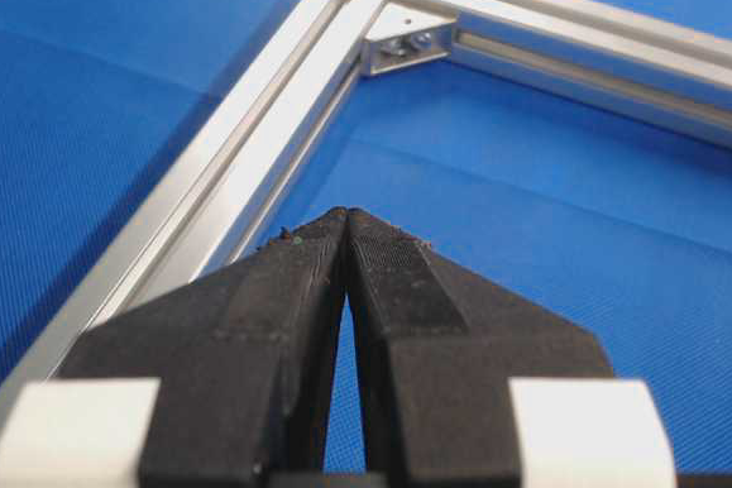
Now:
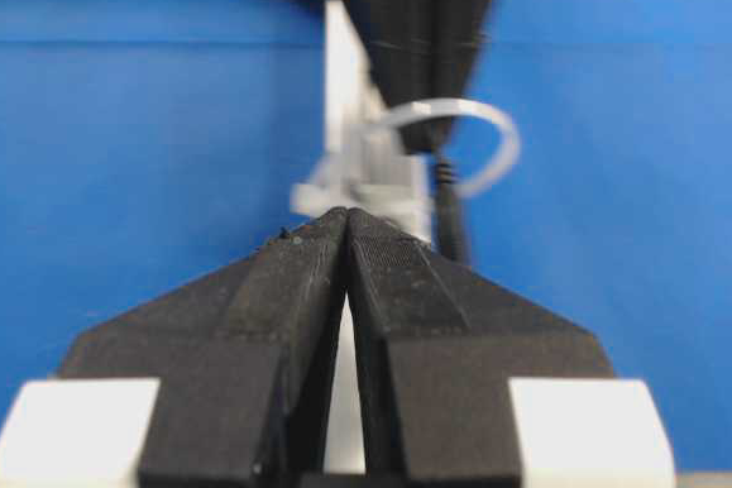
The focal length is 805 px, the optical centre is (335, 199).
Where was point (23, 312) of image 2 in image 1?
out of view
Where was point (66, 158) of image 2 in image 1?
[688, 389]
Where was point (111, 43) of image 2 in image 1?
[729, 254]
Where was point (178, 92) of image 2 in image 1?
out of view
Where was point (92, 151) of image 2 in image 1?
[717, 389]
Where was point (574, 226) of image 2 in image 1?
out of view
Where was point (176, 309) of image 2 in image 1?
on the gripper
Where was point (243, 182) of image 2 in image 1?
out of view
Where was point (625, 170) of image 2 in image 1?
out of view
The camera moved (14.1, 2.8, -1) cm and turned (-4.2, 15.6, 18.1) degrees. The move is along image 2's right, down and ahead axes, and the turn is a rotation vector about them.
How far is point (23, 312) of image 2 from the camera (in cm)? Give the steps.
In image 1: out of view, so can't triangulate
Depth by eye ≈ 24.1 cm
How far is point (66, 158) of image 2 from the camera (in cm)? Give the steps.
In image 1: (688, 389)
Lens distortion: small
Corrected for the turn = (688, 389) rotated by (4.2, -15.6, -18.1) degrees = (478, 240)
Disparity in x = 478 - 66 = 412 px
Pixels from centre = 478 - 335 = 143 px
Depth = (focal length * move right - pixels from centre * move ahead) / disparity = (805 * 14.1 - 143 * (-1)) / 412 = (11350.5 - (-143)) / 412 = 11493.5 / 412 = 27.9 cm
